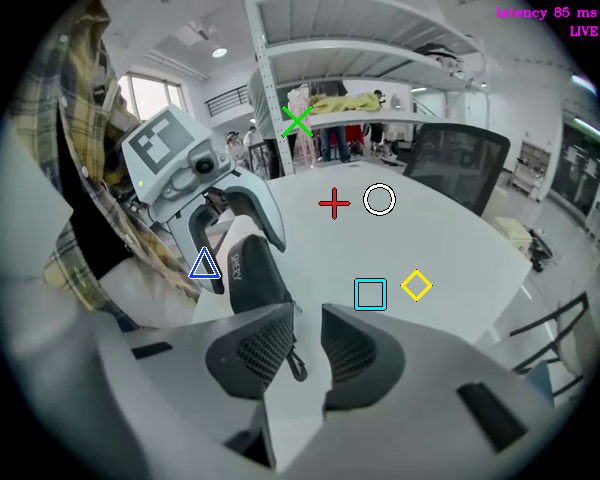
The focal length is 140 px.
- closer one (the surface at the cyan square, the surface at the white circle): The surface at the cyan square
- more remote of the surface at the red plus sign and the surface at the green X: The surface at the green X
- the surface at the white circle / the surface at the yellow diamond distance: 252 mm
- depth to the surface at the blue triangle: 123 mm
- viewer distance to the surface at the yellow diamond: 155 mm
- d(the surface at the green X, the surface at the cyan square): 827 mm
